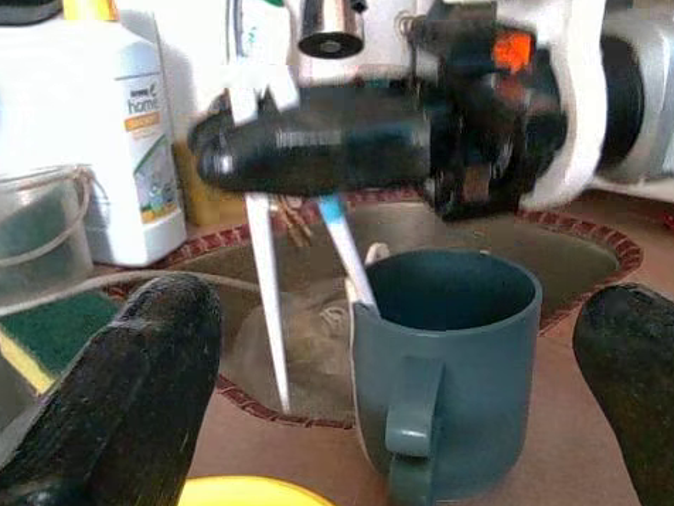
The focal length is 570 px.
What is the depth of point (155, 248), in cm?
50.4
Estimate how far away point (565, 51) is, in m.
0.165
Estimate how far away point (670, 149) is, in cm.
19.1
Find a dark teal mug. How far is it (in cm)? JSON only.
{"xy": [449, 370], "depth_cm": 21.2}
